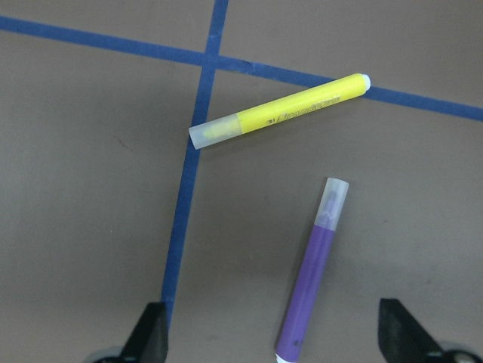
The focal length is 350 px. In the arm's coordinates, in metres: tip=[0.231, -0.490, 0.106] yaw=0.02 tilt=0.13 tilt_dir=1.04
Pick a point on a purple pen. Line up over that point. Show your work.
Purple pen: at (290, 339)
Spot straight below the gripper: (253, 263)
Offset right in the image ≈ 0.023 m
Offset up in the image ≈ -0.051 m
Image right, in the arm's axes = (cos(yaw), sin(yaw)) = (cos(0.02), sin(0.02)) = (1.000, 0.020)
Image up, in the arm's axes = (-sin(yaw), cos(yaw)) = (-0.020, 1.000)
Move = offset right * image right + offset up * image up = 0.023 * (1.000, 0.020) + (-0.051) * (-0.020, 1.000) = (0.024, -0.051) m
Target = tip + move = (0.231, -0.490) + (0.024, -0.051) = (0.255, -0.541) m
Distance to move = sqrt(0.024^2 + (-0.051)^2) = 0.056 m
Lined up before moving (within 0.02 m)? 0.056 >= 0.02, so no
